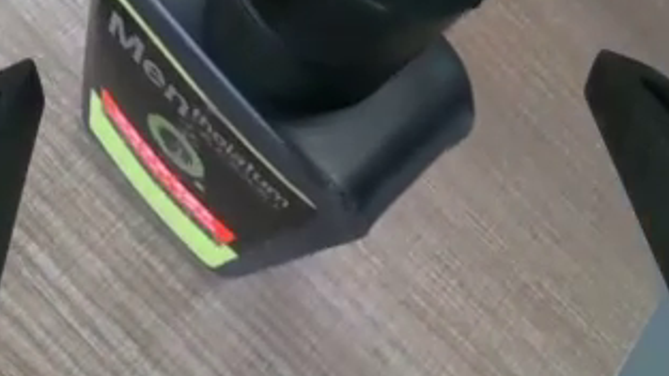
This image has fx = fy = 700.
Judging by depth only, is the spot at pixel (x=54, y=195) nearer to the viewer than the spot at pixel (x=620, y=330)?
yes
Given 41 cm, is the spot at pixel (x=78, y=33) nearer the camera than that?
yes
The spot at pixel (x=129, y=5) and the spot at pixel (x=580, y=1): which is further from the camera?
spot at pixel (x=580, y=1)
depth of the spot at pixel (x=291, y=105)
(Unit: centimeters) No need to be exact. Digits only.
10
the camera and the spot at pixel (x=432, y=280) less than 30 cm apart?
yes
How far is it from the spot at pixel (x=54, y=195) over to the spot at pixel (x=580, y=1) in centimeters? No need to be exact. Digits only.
21
